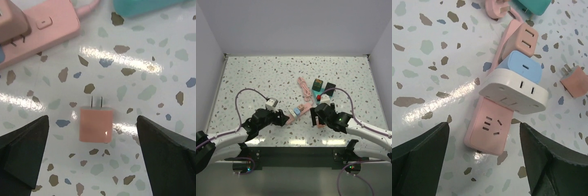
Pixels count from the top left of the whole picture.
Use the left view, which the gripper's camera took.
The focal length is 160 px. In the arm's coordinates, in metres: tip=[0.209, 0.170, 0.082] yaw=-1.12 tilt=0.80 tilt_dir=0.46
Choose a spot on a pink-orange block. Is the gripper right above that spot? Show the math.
Pink-orange block: pixel (95, 123)
Where the gripper would land: (93, 111)
Offset right in the image ~ 0.003 m
Offset up in the image ~ -0.015 m
Image right, in the arm's axes = (cos(yaw), sin(yaw)) = (cos(-1.12), sin(-1.12)) = (0.436, -0.900)
Image up, in the arm's axes = (-sin(yaw), cos(yaw)) = (0.900, 0.436)
Move = offset right * image right + offset up * image up = 0.003 * (0.436, -0.900) + (-0.015) * (0.900, 0.436) = (-0.012, -0.009) m
New position = tip + move = (0.209, 0.170) + (-0.012, -0.009) = (0.197, 0.161) m
Distance to move = sqrt((-0.012)**2 + (-0.009)**2) = 0.015 m
Lined up (within 0.02 m)? 0.015 < 0.02, so yes
